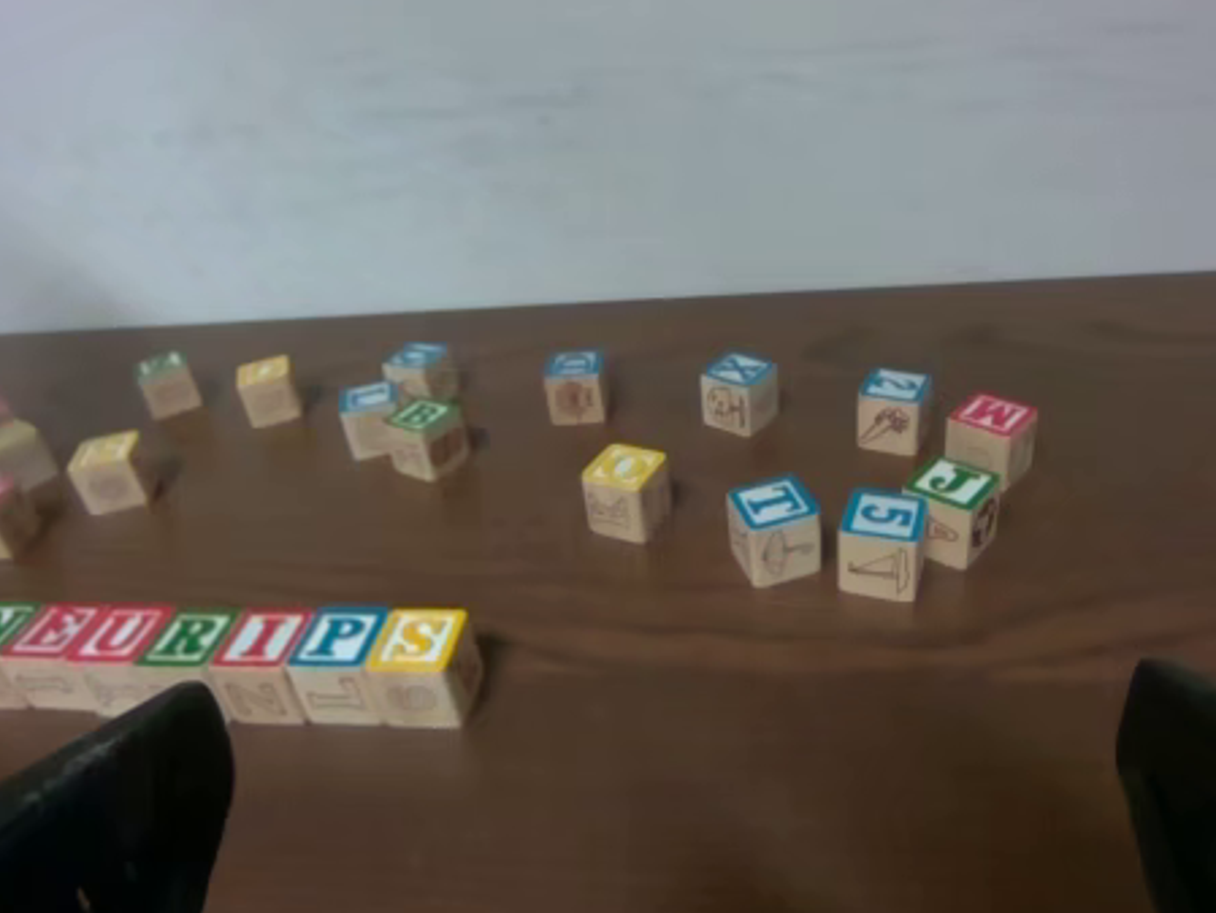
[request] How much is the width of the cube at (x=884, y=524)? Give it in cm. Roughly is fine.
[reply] about 3 cm
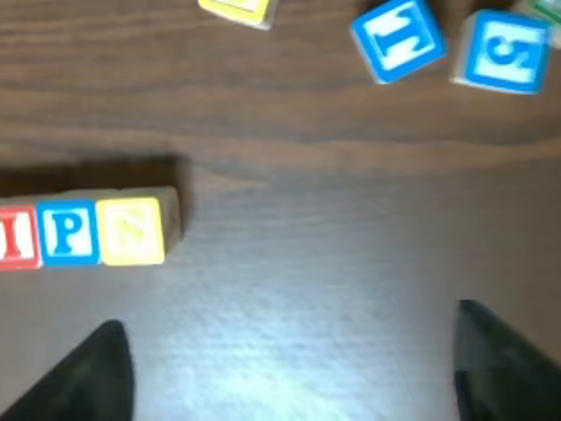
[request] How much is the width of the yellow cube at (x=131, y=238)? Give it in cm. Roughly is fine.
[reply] about 3 cm
